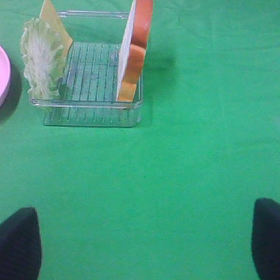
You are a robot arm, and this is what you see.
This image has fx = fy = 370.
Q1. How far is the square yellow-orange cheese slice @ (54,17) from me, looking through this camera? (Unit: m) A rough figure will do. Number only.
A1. 0.52

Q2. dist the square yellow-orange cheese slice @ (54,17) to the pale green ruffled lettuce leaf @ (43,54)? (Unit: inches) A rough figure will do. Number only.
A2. 4

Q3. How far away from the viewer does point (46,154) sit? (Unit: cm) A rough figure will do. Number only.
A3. 43

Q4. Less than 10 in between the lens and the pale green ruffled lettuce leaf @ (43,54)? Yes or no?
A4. no

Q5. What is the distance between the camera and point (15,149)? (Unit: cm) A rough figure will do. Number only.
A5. 43

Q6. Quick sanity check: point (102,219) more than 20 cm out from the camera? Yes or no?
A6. yes

